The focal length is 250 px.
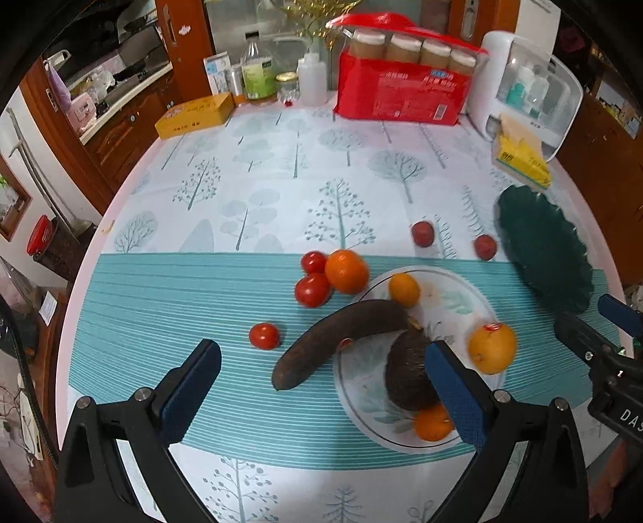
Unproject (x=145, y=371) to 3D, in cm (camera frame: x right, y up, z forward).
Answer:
(-20.1, -11.4, 21.5)

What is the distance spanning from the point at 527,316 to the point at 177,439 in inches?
14.26

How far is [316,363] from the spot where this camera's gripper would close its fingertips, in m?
0.088

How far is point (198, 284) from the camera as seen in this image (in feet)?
0.873

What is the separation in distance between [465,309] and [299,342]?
187 millimetres

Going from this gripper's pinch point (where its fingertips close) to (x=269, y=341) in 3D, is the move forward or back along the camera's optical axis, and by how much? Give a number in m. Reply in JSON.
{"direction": "forward", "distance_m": 0.087}

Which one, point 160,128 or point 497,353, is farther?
point 160,128

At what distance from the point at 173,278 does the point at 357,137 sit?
372mm

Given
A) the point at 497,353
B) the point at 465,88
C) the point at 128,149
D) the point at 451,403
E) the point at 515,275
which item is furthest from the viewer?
the point at 128,149

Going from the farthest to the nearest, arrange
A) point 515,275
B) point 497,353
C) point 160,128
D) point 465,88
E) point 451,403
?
point 160,128 → point 465,88 → point 515,275 → point 497,353 → point 451,403

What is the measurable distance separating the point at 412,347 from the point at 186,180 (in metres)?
0.412

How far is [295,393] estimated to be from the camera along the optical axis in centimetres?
21.2

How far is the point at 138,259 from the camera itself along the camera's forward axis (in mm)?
286

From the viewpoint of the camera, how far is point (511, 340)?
0.179 m

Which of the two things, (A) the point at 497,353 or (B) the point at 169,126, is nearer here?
(A) the point at 497,353

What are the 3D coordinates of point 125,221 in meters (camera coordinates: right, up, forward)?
(-0.337, 0.088, 0.324)

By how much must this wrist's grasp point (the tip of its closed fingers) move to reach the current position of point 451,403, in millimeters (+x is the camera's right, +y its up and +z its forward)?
(52, -17, -53)

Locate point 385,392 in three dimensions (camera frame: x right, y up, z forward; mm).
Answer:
(62, -114, 209)

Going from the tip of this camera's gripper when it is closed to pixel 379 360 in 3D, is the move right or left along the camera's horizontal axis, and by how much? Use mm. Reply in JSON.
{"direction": "right", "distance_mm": 58}

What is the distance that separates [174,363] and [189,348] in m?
0.027

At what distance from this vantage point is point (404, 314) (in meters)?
0.228

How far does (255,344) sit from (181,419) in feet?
0.491

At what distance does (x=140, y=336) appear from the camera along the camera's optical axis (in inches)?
9.26

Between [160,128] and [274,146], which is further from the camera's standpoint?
[160,128]

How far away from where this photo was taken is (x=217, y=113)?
417mm

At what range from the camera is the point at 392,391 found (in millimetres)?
176

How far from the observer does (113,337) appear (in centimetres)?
23.2
